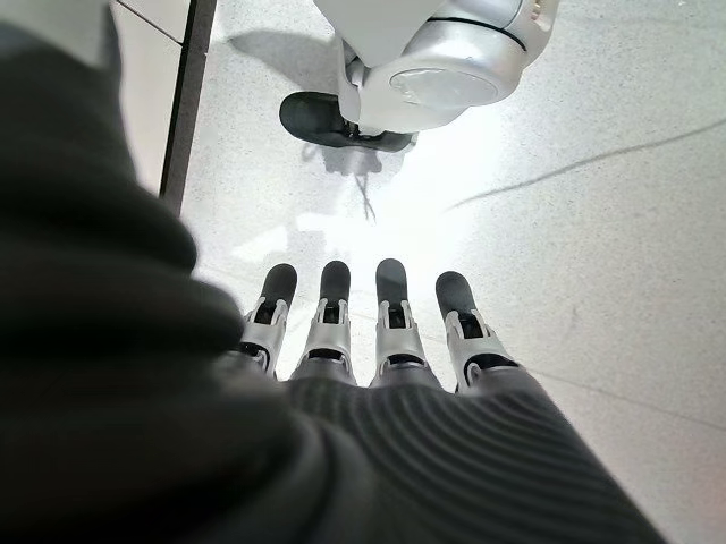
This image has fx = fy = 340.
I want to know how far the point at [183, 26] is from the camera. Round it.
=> 0.38 meters
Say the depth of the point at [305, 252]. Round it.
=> 0.53 meters
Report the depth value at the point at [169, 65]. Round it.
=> 0.38 meters
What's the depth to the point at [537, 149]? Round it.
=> 0.45 meters
